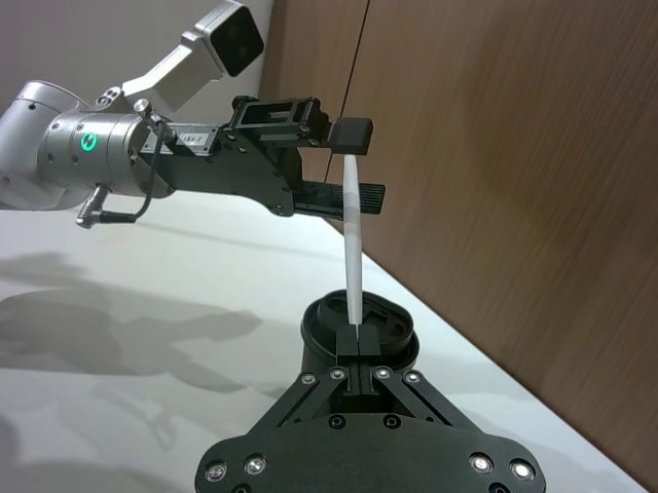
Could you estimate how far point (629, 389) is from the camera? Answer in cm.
Roughly 36.4 centimeters
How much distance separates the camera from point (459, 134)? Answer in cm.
Roughly 50.1 centimeters
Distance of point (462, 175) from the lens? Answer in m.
Roughly 0.501 meters
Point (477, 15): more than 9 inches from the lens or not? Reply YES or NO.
YES
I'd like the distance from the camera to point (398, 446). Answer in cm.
Roughly 10.5 centimeters
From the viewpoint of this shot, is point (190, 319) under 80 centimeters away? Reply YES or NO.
YES
